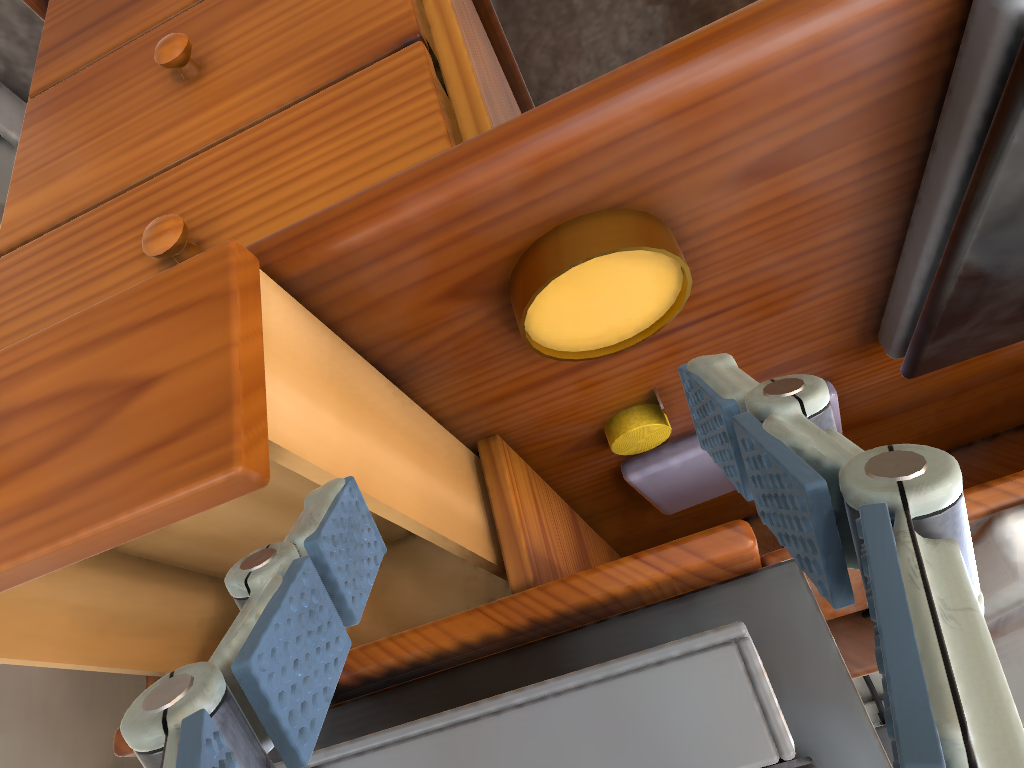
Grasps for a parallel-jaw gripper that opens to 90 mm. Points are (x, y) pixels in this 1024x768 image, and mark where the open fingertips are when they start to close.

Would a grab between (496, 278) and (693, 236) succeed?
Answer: Yes

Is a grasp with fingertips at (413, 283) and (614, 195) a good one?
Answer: No

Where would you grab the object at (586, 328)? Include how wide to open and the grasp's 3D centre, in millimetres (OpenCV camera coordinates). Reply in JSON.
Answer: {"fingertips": [[504, 315], [688, 241]], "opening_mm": 90, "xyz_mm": [38, -48, 317]}

